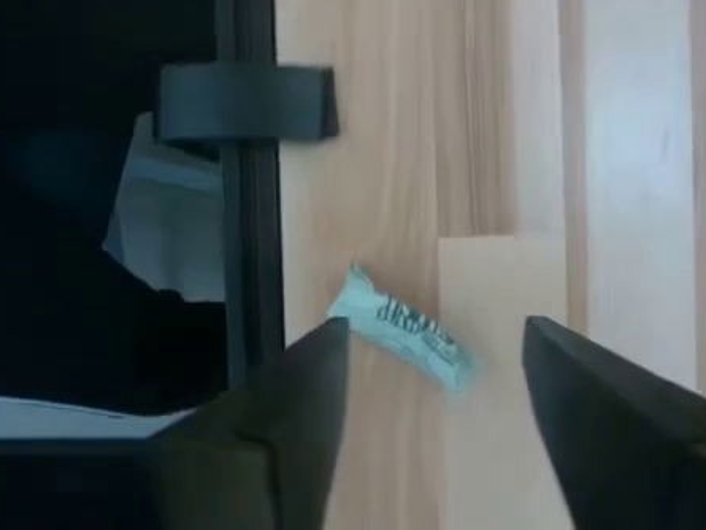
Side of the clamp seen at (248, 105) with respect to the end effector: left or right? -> left
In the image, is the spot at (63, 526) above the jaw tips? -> no
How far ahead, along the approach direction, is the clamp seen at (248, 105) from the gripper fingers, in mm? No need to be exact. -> 81 millimeters
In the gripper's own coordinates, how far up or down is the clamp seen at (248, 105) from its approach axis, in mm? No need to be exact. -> 40 millimeters up
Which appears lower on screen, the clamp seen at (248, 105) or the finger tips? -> the finger tips
